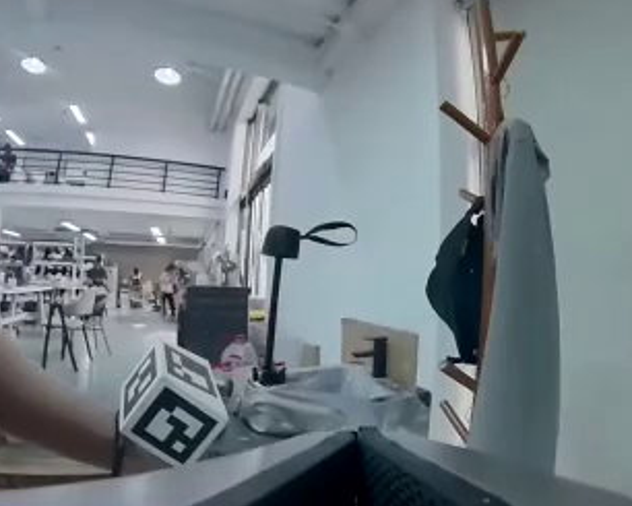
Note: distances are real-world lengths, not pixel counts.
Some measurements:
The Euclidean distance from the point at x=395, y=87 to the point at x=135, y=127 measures 5.63 m.
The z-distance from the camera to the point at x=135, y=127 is 5.34 m.
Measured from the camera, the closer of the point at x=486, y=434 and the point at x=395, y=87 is the point at x=486, y=434.
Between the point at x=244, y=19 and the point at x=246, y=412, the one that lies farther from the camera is the point at x=244, y=19.
